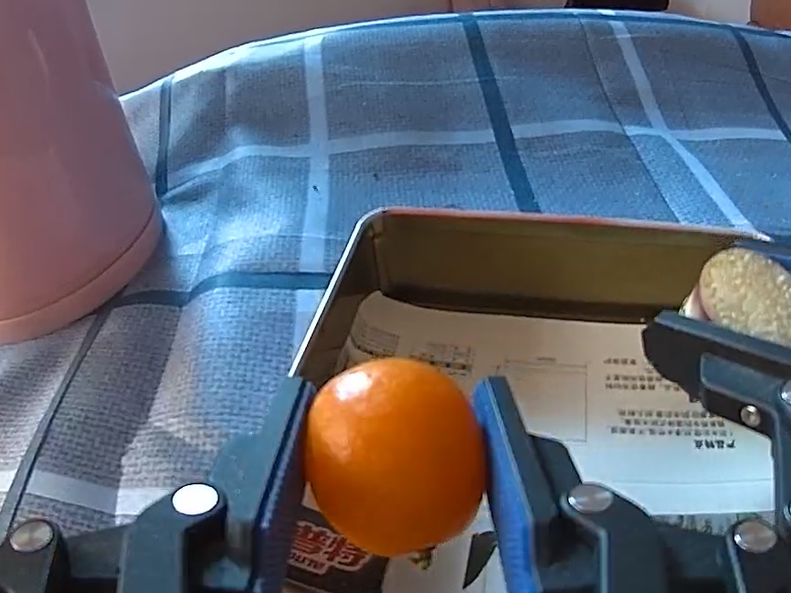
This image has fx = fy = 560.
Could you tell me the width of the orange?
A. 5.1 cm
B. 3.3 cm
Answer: B
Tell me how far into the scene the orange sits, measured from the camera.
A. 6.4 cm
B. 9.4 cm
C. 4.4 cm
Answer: B
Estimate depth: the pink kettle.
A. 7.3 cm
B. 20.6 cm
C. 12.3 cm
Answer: B
